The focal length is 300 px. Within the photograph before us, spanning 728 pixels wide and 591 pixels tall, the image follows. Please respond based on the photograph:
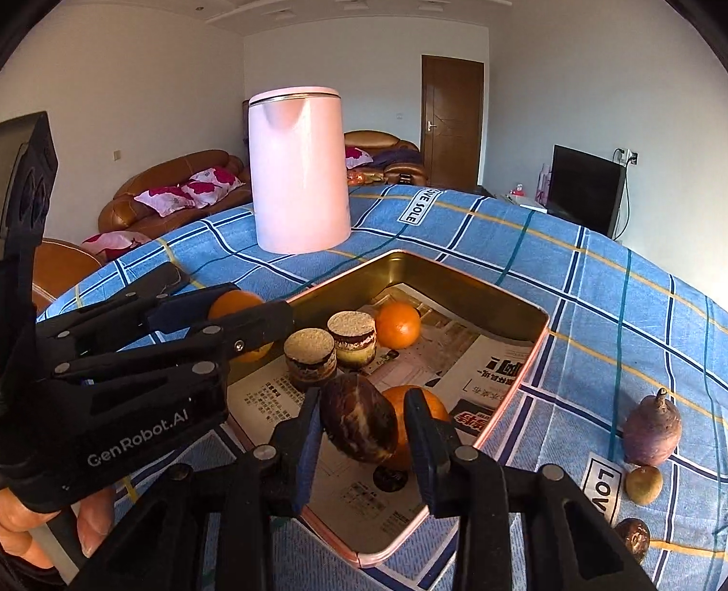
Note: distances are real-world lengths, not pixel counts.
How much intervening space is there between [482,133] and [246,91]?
356.8 cm

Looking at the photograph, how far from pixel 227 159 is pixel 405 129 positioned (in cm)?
240.0

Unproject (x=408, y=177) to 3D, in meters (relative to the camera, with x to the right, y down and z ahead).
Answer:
(0.492, -1.321, 3.088)

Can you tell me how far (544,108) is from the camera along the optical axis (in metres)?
1.830

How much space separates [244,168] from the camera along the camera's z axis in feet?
10.493

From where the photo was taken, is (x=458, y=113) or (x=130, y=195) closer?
(x=130, y=195)

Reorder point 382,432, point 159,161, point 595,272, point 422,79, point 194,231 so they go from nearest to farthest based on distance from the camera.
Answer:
point 382,432, point 595,272, point 194,231, point 159,161, point 422,79

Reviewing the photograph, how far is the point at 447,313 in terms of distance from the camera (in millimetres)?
255

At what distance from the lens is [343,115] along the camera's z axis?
361.3cm

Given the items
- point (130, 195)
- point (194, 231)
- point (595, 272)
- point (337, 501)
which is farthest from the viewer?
point (130, 195)

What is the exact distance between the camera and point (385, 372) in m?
0.201

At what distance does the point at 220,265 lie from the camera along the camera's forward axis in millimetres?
351

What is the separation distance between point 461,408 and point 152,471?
0.203 metres

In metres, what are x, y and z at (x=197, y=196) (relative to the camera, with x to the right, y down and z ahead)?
(-1.379, -0.853, 2.091)

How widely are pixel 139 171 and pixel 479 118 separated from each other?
434.6cm

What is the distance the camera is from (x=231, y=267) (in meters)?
0.345

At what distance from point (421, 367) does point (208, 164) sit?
11.080 feet

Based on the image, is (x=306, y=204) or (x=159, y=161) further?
(x=159, y=161)

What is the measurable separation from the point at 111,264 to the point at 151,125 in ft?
10.544

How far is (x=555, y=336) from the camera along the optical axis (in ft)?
0.740

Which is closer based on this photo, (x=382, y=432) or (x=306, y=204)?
(x=382, y=432)

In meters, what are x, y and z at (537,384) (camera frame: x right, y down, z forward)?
(0.130, 0.064, 0.186)

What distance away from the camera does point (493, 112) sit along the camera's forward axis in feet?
10.305
